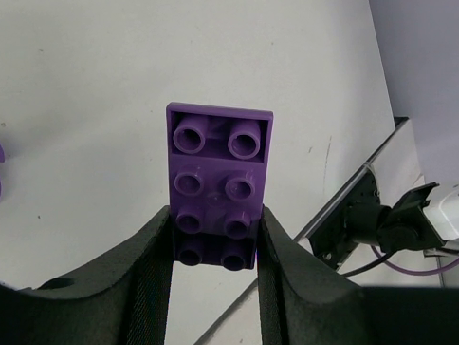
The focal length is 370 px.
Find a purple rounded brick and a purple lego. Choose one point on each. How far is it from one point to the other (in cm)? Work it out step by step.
Purple rounded brick: pixel (191, 132), depth ≈ 11.2 cm
Purple lego: pixel (218, 145), depth ≈ 11.2 cm
Gap in the image plane ≈ 0.9 cm
Depth gap = 11.2 - 11.2 = 0.0 cm
Distance = √(gap in the image plane² + depth gap²) = √(0.9² + 0.0²) = 0.9 cm
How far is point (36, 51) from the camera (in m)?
0.282
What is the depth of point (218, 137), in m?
0.112
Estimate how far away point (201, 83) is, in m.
0.391
